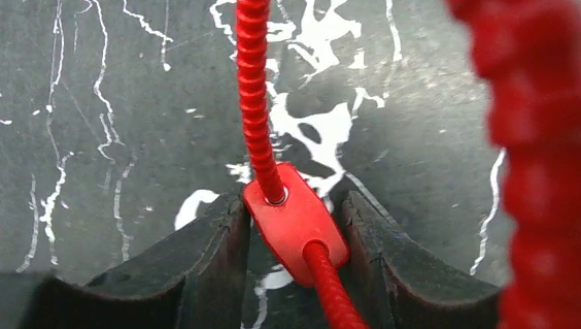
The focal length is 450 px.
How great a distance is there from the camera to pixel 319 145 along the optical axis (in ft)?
0.50

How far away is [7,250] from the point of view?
0.17m

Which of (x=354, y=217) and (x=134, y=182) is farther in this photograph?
(x=134, y=182)

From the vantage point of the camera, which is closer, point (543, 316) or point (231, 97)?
point (543, 316)

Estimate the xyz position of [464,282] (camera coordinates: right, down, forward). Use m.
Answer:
(0.029, 0.020, 0.074)

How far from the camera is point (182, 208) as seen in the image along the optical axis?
0.16 meters

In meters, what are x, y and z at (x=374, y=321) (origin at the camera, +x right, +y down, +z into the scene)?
(0.016, 0.029, 0.084)

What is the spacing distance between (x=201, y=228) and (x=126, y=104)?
76 mm

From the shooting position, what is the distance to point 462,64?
14.5 cm

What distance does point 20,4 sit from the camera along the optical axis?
0.535 feet

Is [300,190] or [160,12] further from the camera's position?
[160,12]

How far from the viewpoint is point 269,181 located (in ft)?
0.38

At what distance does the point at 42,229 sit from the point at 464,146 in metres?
0.16

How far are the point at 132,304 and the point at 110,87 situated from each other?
5.20 inches

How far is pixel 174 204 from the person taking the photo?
0.532 ft

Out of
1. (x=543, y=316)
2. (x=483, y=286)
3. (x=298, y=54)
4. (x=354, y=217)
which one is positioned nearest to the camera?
(x=543, y=316)

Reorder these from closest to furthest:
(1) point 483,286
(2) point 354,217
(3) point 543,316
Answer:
1. (3) point 543,316
2. (1) point 483,286
3. (2) point 354,217

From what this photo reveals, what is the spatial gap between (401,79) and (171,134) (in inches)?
3.25

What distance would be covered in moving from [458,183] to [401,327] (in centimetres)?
9.8

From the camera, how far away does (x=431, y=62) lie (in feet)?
0.48

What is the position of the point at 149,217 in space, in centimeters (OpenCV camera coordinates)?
(-5.1, 1.9, 16.4)

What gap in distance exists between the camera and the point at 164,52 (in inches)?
6.20

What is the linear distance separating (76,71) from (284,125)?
79mm
